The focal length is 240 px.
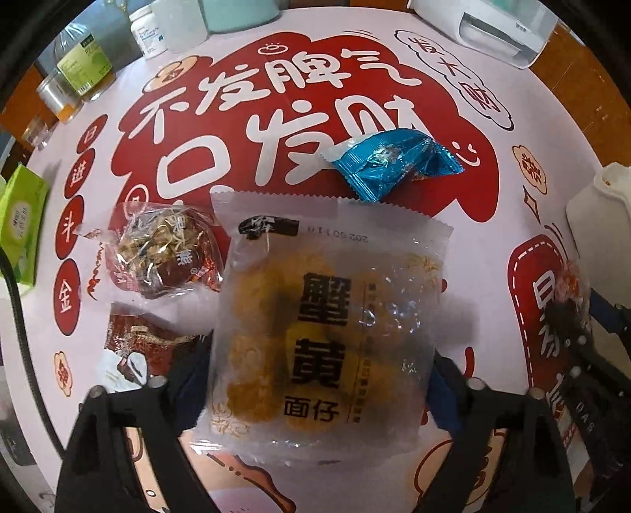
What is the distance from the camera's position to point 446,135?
15.1 cm

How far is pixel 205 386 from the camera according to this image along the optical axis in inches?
3.08

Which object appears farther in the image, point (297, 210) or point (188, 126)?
point (188, 126)

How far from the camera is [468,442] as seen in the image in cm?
4.2

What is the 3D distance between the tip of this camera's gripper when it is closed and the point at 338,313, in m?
0.057

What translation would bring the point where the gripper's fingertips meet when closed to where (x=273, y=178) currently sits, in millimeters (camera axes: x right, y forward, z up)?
(-24, 7, 88)

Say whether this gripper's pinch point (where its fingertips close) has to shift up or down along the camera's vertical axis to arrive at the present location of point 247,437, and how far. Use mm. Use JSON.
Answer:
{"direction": "down", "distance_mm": 28}

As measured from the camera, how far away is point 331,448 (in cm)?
7.1

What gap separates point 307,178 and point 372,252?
0.244 ft

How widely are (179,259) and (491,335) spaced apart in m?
0.181

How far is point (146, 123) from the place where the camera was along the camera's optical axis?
0.156 meters

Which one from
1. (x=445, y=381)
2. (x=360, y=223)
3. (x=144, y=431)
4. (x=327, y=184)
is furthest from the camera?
(x=327, y=184)

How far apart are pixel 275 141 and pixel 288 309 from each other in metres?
0.120

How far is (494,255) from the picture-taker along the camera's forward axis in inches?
5.04

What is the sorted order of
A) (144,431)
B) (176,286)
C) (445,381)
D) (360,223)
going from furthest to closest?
(176,286) → (360,223) → (445,381) → (144,431)

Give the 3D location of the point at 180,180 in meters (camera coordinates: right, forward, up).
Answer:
(-0.090, 0.139, 0.058)

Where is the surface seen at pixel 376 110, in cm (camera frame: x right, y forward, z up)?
(4.8, 15.4, 12.1)

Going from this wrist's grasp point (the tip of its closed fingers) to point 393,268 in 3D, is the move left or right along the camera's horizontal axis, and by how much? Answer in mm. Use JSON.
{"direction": "right", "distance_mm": 29}

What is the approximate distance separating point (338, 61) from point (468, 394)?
0.269 metres

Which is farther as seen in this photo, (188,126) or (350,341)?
(188,126)

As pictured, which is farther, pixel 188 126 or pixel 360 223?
pixel 188 126

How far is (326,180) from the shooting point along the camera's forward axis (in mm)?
138

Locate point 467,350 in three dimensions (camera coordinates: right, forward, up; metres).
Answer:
(0.090, 0.115, -0.048)

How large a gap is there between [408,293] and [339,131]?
4.81 inches

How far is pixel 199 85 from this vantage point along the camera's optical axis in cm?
16.6

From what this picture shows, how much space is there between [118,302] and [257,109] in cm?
17.0

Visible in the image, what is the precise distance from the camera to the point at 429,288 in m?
0.087
